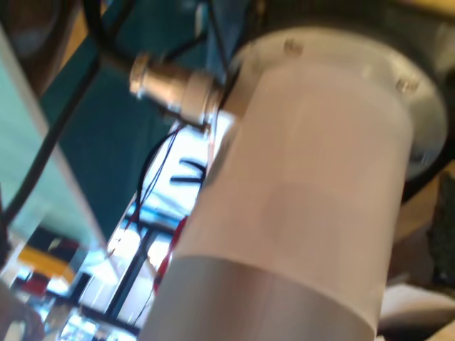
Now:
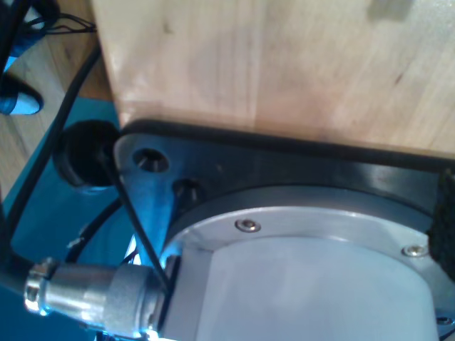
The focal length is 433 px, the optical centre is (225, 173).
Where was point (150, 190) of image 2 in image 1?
[229, 16]
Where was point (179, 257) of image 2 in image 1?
[237, 75]
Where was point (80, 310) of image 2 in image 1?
[167, 95]
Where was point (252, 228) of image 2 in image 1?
[295, 52]
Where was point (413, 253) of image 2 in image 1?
[407, 90]
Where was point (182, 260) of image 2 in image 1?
[239, 76]
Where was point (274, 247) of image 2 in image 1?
[308, 68]
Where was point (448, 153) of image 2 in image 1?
[444, 12]
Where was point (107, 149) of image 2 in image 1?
out of view
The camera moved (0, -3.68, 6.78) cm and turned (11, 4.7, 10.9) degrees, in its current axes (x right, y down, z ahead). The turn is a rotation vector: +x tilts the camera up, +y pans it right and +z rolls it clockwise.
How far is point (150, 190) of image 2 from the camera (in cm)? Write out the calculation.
Same point in image 1: (229, 16)
Lens distortion: small
With the camera's turn undone = (229, 16) rotated by (-11, -4.7, -10.9) degrees = (173, 109)
Disparity in y = 109 − 190 = -81 px
Pixels from centre = 109 − 173 = -64 px
Depth = (focal length × move down − pixels from centre × move ahead) / disparity = (433 × (-3.68) − (-64) × 6.78) / (-81) = (-1593.44 − (-433.92)) / (-81) = -1159.52 / (-81) = 14.3 cm
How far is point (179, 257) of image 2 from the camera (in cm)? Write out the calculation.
Same point in image 1: (237, 75)
Lens distortion: small
With the camera's turn undone = (237, 75) rotated by (-11, -4.7, -10.9) degrees = (191, 162)
Disparity in y = 162 − 257 = -95 px
Pixels from centre = 162 − 173 = -11 px
Depth = (focal length × move down − pixels from centre × move ahead) / disparity = (433 × (-3.68) − (-11) × 6.78) / (-95) = (-1593.44 − (-74.58)) / (-95) = -1518.86 / (-95) = 16.0 cm
